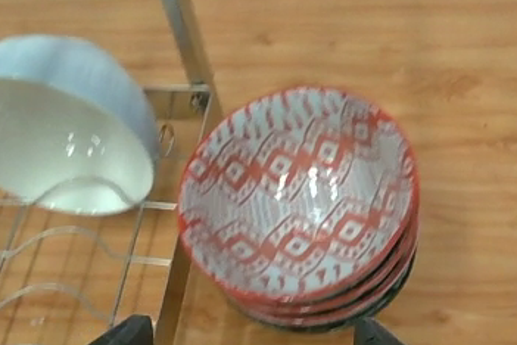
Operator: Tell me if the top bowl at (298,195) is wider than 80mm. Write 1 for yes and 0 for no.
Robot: 1
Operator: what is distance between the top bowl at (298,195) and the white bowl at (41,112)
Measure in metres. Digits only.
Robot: 0.146
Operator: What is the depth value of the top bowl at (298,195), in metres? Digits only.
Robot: 0.328
